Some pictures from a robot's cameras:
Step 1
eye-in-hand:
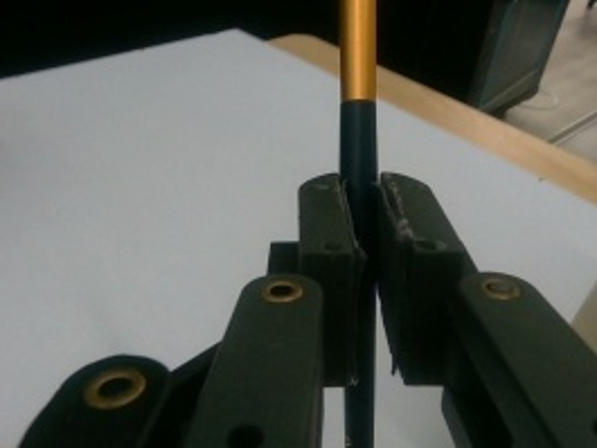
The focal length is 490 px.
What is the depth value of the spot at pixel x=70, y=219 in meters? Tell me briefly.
Close to 0.322 m.
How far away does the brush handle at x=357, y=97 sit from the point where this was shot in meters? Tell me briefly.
Maybe 0.101 m.
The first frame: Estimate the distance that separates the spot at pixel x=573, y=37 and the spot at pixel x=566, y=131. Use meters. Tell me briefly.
1.320 m
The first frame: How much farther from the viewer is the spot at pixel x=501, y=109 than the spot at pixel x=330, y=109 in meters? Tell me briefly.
Looks like 1.464 m.
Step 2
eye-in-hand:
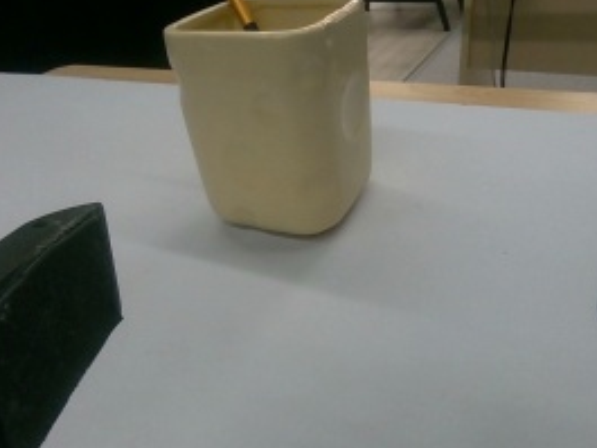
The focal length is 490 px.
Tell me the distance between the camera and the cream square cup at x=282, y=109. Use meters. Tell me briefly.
I'd say 0.226 m.
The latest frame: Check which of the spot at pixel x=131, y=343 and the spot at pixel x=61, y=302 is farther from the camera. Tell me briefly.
It's the spot at pixel x=131, y=343.
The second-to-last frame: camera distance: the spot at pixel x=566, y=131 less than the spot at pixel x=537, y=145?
No.
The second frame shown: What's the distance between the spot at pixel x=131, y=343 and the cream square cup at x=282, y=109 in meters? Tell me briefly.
I get 0.126 m.
